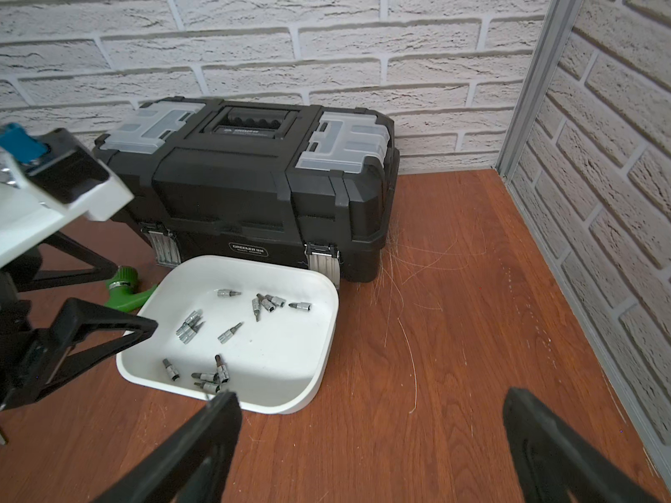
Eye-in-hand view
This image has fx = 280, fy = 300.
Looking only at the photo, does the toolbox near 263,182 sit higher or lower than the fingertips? higher
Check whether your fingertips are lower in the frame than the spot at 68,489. no
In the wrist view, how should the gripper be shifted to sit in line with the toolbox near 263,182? 133 mm left; 3 mm up
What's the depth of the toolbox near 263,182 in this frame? 333 mm
